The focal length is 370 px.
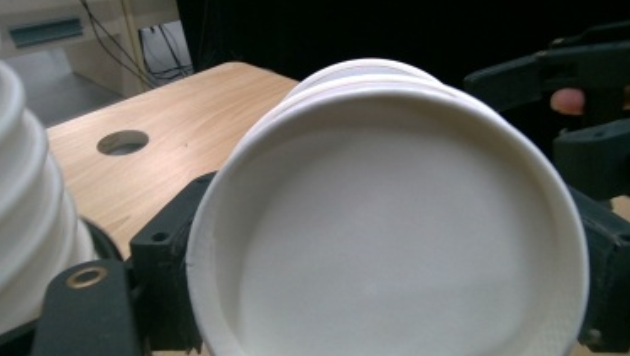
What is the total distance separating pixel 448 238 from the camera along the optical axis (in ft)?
0.221

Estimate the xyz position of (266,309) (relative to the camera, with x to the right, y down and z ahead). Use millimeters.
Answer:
(-10, 26, 73)

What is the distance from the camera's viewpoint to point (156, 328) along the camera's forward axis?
0.074 metres

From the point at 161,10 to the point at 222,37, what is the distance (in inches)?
16.33

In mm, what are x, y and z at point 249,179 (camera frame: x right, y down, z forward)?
(-12, 0, 69)

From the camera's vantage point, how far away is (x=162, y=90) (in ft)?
1.638

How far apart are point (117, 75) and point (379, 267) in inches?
72.15

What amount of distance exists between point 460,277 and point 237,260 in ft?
0.140

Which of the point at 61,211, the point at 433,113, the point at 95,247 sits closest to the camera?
the point at 433,113

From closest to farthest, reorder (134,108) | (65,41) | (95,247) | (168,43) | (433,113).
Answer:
(433,113)
(95,247)
(134,108)
(65,41)
(168,43)

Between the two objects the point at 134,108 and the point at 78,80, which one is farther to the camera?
the point at 78,80

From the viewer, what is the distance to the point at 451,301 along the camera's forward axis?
0.069 meters

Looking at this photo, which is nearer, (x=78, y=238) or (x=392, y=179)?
(x=392, y=179)

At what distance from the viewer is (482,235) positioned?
0.066 m

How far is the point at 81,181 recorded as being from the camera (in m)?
0.347

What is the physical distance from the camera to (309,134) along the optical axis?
67mm

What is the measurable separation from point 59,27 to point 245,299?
1573 millimetres

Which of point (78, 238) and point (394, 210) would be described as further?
point (78, 238)

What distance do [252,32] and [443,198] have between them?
1.263m

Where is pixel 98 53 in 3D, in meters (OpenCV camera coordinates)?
(-0.925, -0.537, 1.599)

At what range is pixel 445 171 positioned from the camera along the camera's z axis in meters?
0.066

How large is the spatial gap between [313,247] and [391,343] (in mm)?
24

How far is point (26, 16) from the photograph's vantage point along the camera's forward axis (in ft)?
3.924
